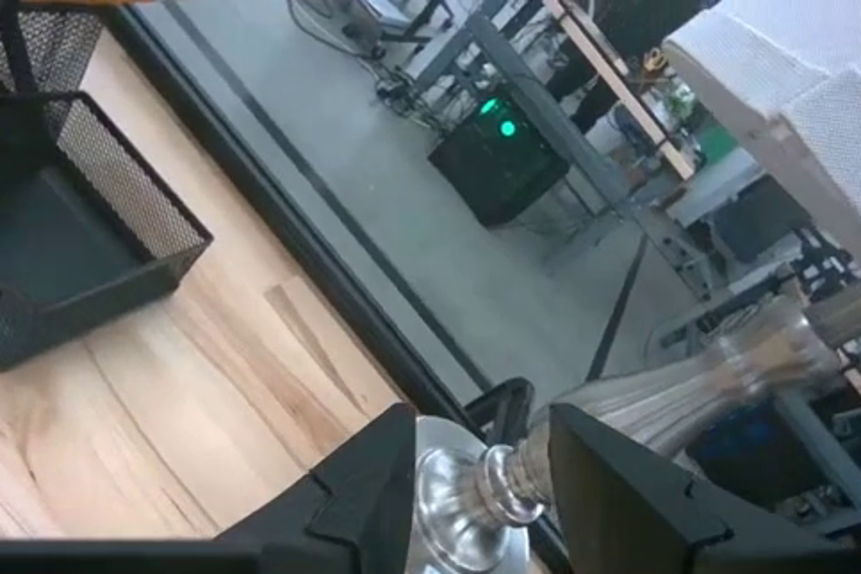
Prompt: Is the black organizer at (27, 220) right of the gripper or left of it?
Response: left

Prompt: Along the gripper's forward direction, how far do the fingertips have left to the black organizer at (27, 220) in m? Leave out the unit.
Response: 0.198

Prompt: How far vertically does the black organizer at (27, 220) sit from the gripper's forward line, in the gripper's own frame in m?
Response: 0.002 up

